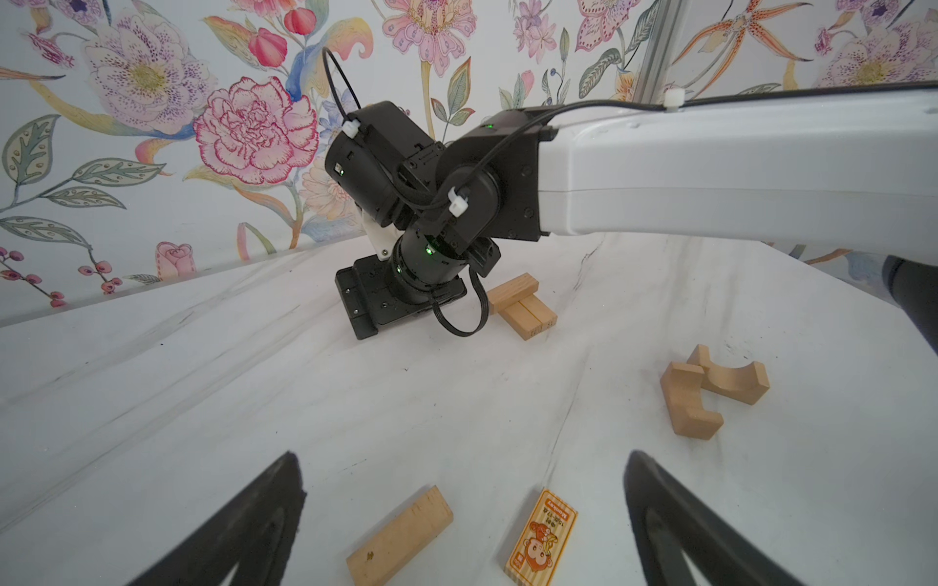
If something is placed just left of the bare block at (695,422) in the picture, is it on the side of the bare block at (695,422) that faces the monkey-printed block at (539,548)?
yes
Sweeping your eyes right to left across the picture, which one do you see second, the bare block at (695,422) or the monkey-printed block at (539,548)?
the monkey-printed block
